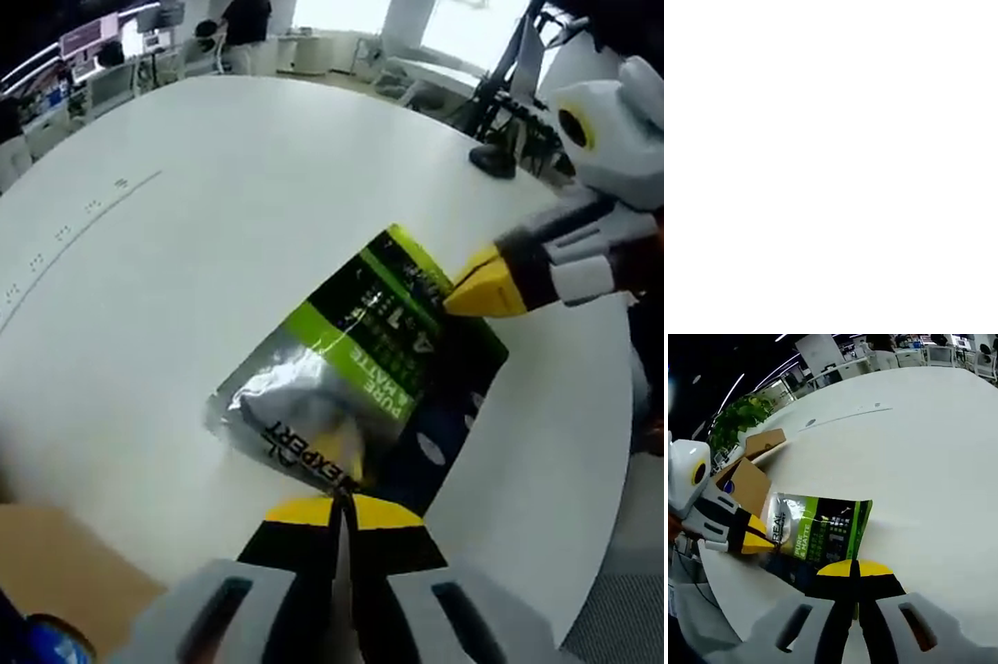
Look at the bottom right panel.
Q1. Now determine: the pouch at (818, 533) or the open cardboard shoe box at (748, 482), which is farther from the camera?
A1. The open cardboard shoe box sits farther back.

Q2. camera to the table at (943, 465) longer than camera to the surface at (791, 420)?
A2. No.

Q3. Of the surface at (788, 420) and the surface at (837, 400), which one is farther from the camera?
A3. the surface at (788, 420)

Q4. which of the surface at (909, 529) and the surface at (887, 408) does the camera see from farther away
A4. That's the surface at (887, 408).

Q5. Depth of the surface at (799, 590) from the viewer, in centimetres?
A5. The camera is 15.1 centimetres from the surface at (799, 590).

